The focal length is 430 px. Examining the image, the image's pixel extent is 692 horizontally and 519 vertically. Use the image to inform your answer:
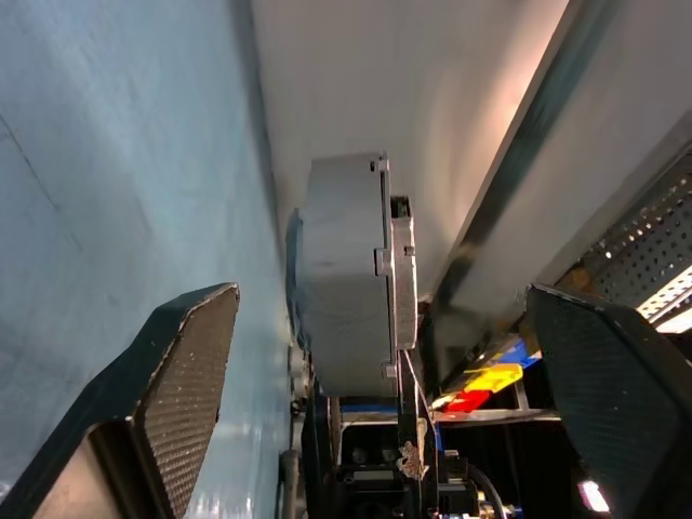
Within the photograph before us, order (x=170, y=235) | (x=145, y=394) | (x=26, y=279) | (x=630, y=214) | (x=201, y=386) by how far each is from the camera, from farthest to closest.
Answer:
(x=630, y=214)
(x=170, y=235)
(x=26, y=279)
(x=201, y=386)
(x=145, y=394)

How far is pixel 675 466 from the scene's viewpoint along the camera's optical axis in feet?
0.200

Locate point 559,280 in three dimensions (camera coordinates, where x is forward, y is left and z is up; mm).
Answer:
(802, -414, -41)

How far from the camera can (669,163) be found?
53.1cm

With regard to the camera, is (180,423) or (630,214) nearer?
(180,423)

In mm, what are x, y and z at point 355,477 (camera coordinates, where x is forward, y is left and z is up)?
(159, -5, -83)

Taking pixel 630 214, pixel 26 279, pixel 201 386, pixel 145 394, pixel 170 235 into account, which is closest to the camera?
pixel 145 394

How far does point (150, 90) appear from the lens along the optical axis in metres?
0.241

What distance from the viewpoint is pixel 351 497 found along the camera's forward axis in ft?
0.511

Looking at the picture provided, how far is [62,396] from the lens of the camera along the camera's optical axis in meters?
0.153

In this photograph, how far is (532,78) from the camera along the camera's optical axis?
64.8cm

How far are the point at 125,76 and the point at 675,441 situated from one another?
0.810ft

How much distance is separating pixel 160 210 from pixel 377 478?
0.628 ft

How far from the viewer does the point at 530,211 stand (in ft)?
2.557

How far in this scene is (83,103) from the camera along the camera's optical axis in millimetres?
171

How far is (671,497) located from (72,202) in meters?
0.190

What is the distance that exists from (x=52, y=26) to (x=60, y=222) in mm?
70

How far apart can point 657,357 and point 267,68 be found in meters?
0.668

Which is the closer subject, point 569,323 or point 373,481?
point 569,323

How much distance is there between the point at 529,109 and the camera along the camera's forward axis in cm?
69.3

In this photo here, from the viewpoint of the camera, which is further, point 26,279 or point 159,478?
point 26,279

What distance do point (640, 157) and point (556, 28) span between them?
0.701ft

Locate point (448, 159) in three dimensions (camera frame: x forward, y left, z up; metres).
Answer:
(0.817, -0.204, 0.192)
